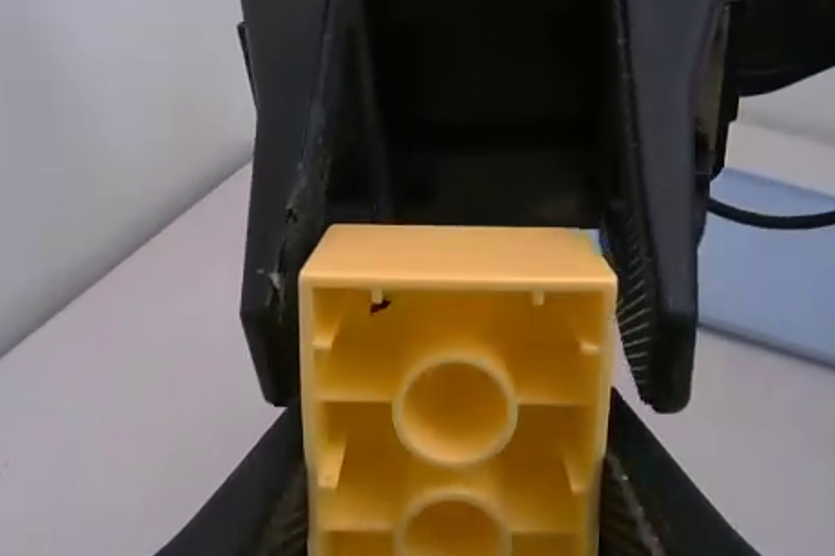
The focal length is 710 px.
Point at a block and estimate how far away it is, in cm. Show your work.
Position in the image: (460, 344)
Edges: (304, 414), (607, 414)
Span in the image = 607 - 304 = 303 px
Real span: about 3.1 cm
Distance from the camera = focal length * real span / span in the image = 710 * 3.1 / 303 = 7.3 cm
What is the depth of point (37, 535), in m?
0.328
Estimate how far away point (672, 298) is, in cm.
7.5
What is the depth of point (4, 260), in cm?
42.0
